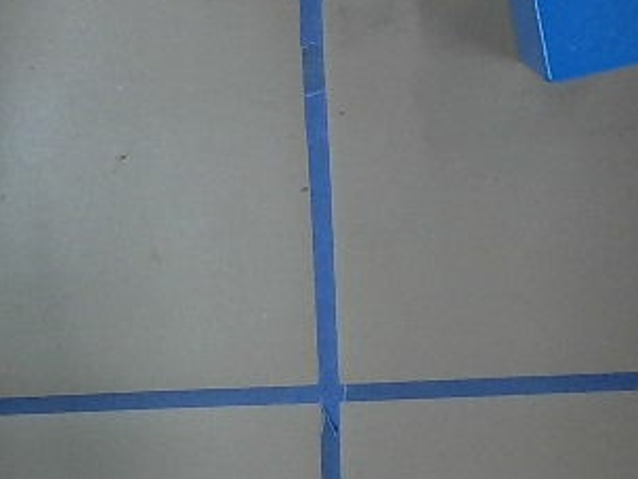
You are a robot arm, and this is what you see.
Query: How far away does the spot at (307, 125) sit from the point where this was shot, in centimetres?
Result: 45.7 cm.
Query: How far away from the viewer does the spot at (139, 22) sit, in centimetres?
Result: The spot at (139, 22) sits about 43.8 cm away.
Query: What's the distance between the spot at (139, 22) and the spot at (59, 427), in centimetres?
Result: Around 21.6 cm, point to point.
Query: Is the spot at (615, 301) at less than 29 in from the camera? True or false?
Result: true
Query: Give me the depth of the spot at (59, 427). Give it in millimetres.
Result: 507 mm from the camera.
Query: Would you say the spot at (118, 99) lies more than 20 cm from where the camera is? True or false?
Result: true
